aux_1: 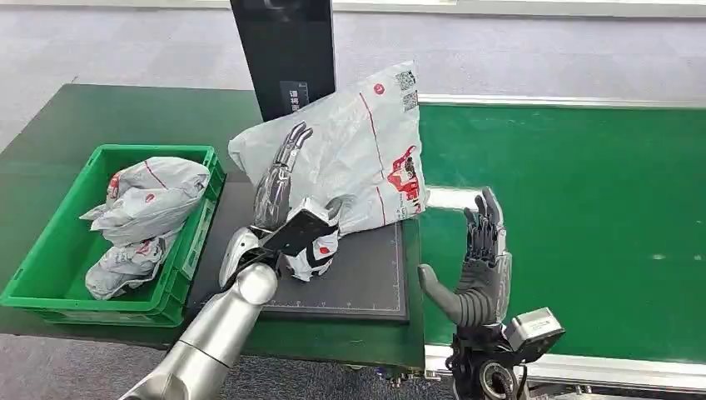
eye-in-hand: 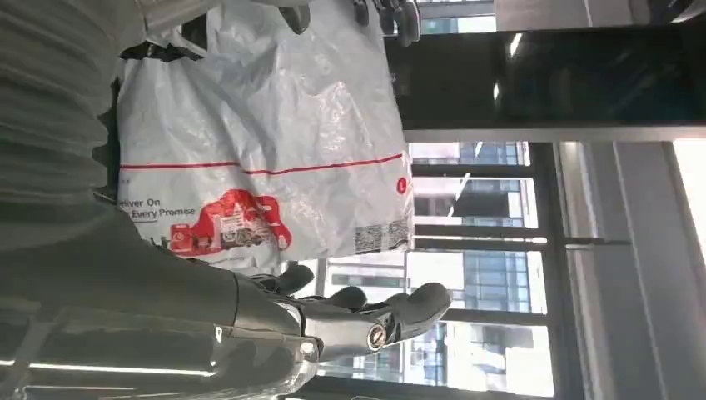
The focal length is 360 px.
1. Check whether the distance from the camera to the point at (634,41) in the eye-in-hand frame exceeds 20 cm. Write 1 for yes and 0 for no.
1
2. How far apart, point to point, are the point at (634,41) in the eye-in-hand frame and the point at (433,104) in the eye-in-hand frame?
25.1 cm.
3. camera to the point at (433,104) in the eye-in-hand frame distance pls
41.6 cm.
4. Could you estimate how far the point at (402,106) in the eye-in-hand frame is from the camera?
41.9 cm.
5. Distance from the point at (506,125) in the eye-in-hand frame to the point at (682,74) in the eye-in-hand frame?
20.7 cm.
